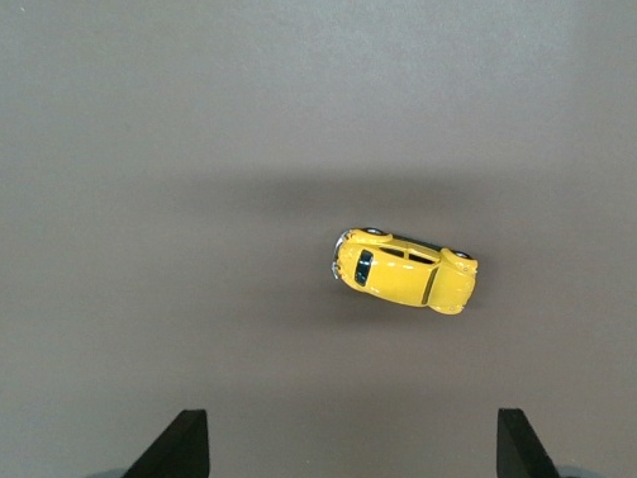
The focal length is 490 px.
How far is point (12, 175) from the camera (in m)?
0.364
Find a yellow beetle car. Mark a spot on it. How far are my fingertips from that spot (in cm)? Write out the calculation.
Where the fingertips would meet: at (354, 419), depth ~ 16.4 cm
Yellow beetle car: at (408, 271), depth ~ 34.7 cm
Forward = object depth - fingertip depth = 34.7 - 16.4 = 18.3 cm
Right of the fingertips ~ 2.7 cm
Down from the fingertips ~ -3.5 cm
Straight-line distance = sqrt(forward**2 + right**2 + down**2) = sqrt(18.3**2 + 2.7**2 + (-3.5)**2) = 18.8 cm
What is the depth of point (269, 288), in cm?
38.9
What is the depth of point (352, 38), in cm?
34.0
